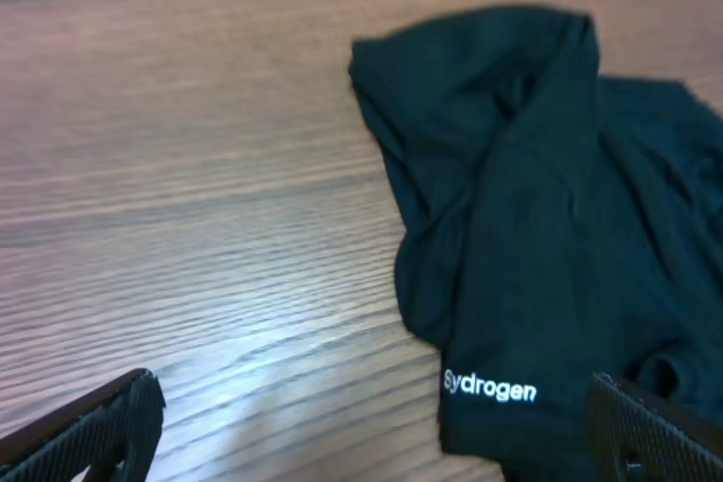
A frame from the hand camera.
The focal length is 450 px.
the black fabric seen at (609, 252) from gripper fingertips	237mm
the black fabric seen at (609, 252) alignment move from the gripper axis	right 146mm, down 58mm
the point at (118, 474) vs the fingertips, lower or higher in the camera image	lower
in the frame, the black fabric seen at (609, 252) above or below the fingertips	above
